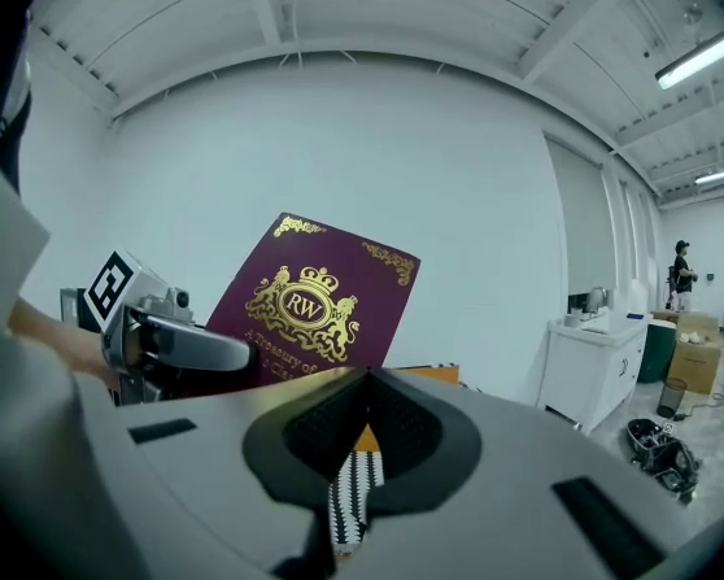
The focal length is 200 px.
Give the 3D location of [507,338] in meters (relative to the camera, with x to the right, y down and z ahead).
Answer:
(0.916, 0.320, 1.042)

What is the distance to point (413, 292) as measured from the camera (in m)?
1.008

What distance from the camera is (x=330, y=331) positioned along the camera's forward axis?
146 mm

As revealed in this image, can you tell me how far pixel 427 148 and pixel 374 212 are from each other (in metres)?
0.550

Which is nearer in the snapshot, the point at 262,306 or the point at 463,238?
the point at 262,306

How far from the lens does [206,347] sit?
0.128 meters

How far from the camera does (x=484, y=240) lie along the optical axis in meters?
1.007

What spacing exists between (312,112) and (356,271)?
1364 mm

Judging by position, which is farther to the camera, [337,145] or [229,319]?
[337,145]

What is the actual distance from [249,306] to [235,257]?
3.366ft

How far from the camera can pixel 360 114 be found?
3.067ft

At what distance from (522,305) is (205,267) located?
6.398 ft

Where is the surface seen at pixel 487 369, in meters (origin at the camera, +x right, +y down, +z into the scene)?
(0.770, 0.506, 1.045)

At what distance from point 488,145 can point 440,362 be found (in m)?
1.459

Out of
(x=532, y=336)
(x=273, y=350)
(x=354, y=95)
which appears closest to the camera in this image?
(x=273, y=350)

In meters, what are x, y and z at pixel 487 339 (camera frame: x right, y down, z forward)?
(0.748, 0.309, 1.036)

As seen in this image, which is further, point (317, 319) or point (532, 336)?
point (532, 336)

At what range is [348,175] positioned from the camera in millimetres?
961

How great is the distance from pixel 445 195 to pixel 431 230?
0.791 ft

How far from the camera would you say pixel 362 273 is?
159 millimetres

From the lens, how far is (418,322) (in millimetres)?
1015

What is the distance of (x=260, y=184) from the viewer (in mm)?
942

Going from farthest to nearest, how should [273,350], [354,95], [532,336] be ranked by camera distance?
[532,336] > [354,95] > [273,350]
